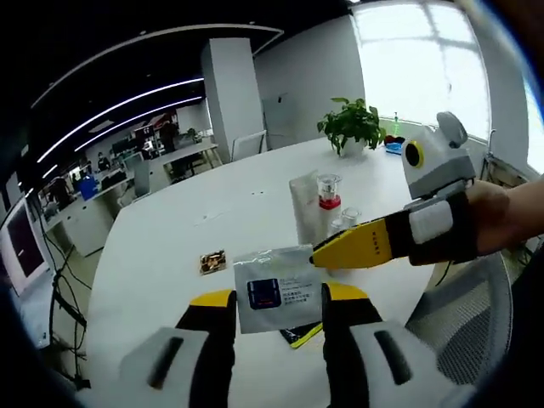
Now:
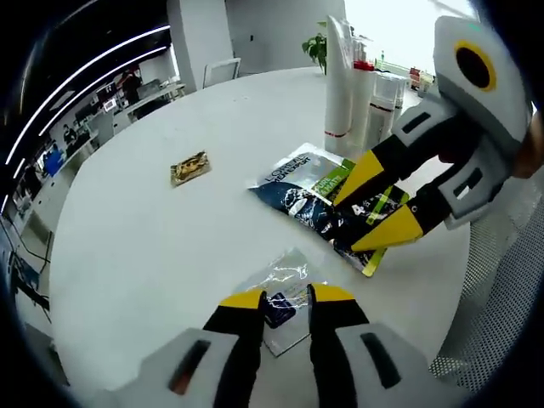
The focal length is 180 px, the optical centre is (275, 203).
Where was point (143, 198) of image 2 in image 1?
[180, 275]
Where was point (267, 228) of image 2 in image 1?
hidden
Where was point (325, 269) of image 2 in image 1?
[274, 339]
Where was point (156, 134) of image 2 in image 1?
[189, 215]
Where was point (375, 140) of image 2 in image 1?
hidden
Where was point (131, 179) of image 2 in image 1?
[170, 255]
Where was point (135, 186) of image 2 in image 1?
[174, 263]
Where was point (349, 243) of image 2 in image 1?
hidden
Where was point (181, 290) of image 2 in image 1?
hidden
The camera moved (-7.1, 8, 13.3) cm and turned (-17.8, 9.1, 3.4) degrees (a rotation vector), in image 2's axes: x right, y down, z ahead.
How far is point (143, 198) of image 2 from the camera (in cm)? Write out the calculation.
Same point in image 1: (180, 275)
Lens distortion: too large to triangulate
Depth by eye ≈ 21.4 cm
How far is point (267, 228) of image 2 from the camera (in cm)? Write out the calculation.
Same point in image 1: hidden, so can't triangulate
Depth by eye ≈ 16.5 cm
